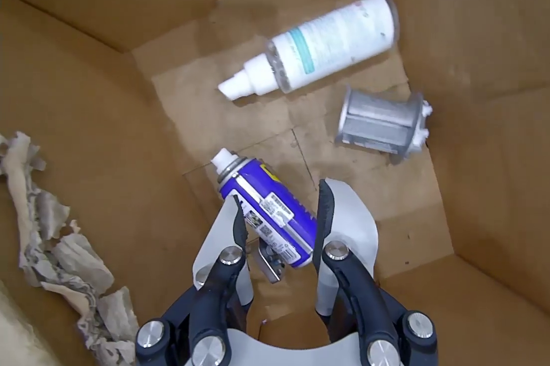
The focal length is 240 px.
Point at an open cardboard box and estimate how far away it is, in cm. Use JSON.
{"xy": [499, 35], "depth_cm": 10.5}
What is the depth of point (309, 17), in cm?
19.9
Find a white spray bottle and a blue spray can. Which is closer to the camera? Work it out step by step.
White spray bottle: at (328, 40), depth ≈ 16.7 cm
Blue spray can: at (272, 206), depth ≈ 18.7 cm
Compare the depths: 16.7 < 18.7
Closer to the camera: white spray bottle
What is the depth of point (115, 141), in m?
0.16
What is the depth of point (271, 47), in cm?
18.0
